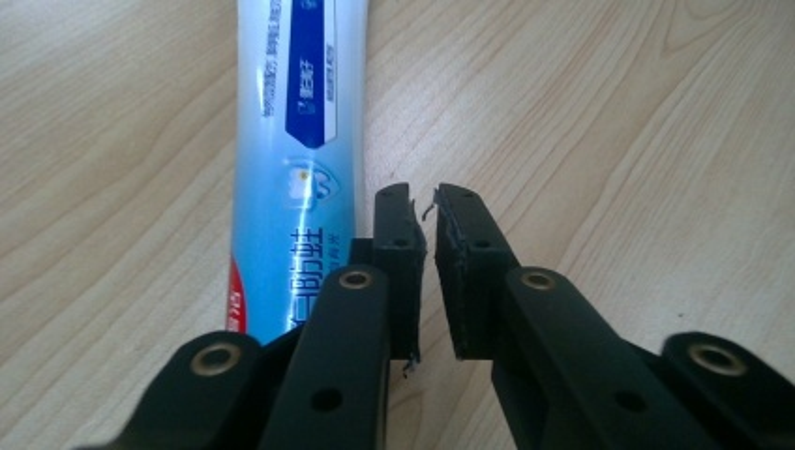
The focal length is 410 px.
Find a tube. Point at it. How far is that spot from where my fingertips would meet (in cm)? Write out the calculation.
Where the fingertips would meet: pixel (433, 232), depth ≈ 11.2 cm
Tube: pixel (299, 34), depth ≈ 12.8 cm
Forward = object depth - fingertip depth = 12.8 - 11.2 = 1.6 cm
Right of the fingertips ≈ -4.1 cm
Down from the fingertips ≈ -6.2 cm
Straight-line distance = √(forward² + right² + down²) = √(1.6² + (-4.1)² + (-6.2)²) = 7.6 cm
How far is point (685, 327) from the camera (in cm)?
14.0
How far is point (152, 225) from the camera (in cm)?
13.5
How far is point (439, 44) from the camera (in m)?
0.170
